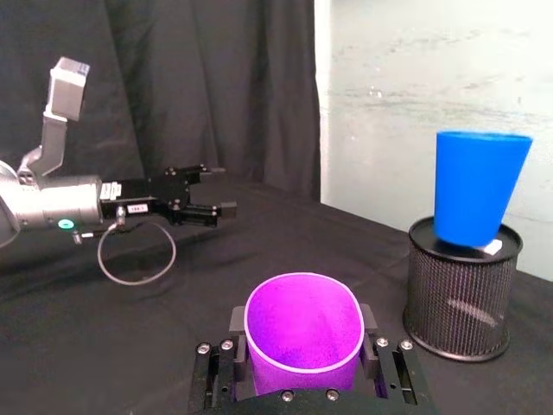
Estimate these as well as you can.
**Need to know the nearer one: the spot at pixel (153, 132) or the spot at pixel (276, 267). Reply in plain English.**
Of the spot at pixel (153, 132) and the spot at pixel (276, 267), the shallower in depth is the spot at pixel (276, 267).

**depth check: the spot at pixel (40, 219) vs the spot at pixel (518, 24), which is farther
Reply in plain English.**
Of the pair the spot at pixel (40, 219) and the spot at pixel (518, 24), the one farther out is the spot at pixel (518, 24).

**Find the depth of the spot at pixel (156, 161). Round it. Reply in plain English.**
The picture puts the spot at pixel (156, 161) at a depth of 84 cm.

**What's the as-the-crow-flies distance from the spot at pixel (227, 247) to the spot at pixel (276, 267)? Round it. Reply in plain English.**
As the crow flies, the spot at pixel (227, 247) to the spot at pixel (276, 267) is 10 cm.

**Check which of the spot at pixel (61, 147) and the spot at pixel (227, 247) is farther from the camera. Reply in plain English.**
Ranking the spot at pixel (61, 147) and the spot at pixel (227, 247) by depth, the farther comes out as the spot at pixel (227, 247).

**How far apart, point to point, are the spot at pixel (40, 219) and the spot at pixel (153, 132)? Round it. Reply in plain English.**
From the spot at pixel (40, 219) to the spot at pixel (153, 132) it is 50 cm.

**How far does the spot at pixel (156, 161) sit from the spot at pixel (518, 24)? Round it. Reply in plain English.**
The distance of the spot at pixel (518, 24) from the spot at pixel (156, 161) is about 78 cm.

